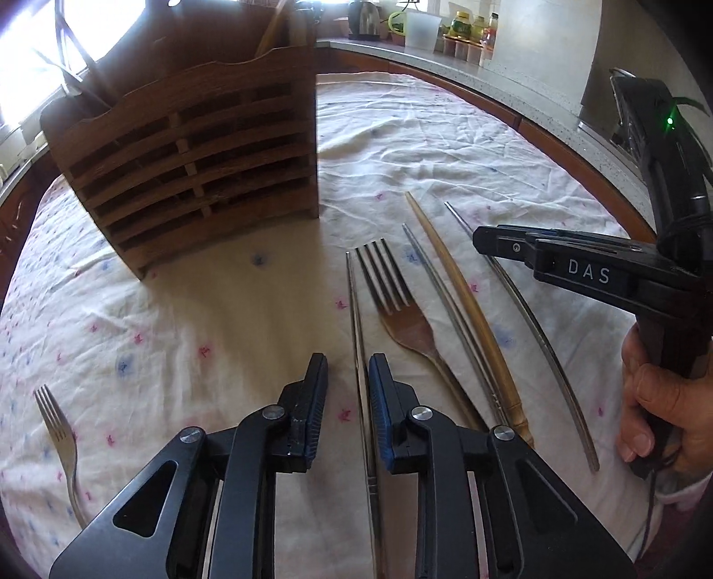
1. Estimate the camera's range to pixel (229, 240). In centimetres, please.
17.0 cm
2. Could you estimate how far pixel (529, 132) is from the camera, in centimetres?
35.2 cm
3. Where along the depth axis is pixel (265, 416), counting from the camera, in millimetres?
76 mm
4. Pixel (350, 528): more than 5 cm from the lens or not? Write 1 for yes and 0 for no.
1
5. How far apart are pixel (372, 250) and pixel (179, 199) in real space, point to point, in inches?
4.7 in
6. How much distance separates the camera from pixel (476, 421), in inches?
4.3 in
